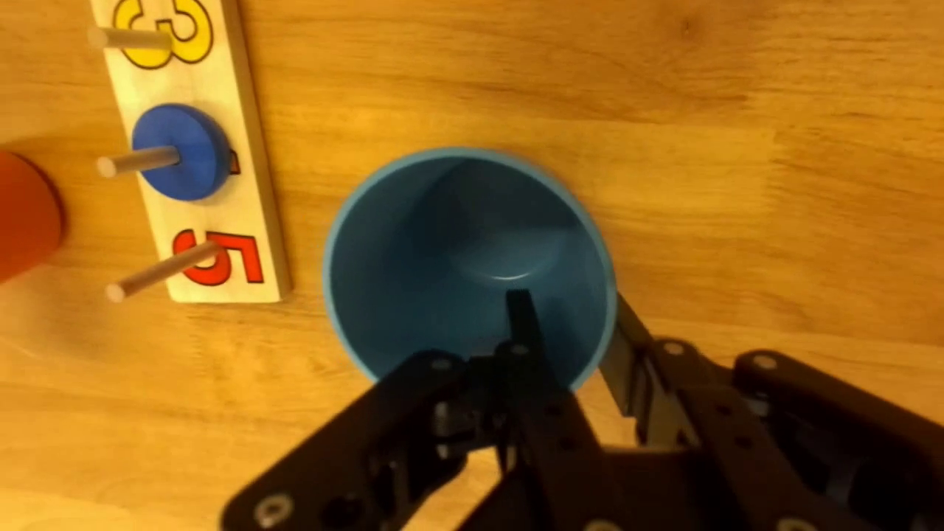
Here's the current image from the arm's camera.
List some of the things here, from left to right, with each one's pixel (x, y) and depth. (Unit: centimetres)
1. orange cup: [31, 224]; 23.8 cm
2. wooden number peg board: [179, 72]; 21.0 cm
3. blue wooden disc: [203, 150]; 20.8 cm

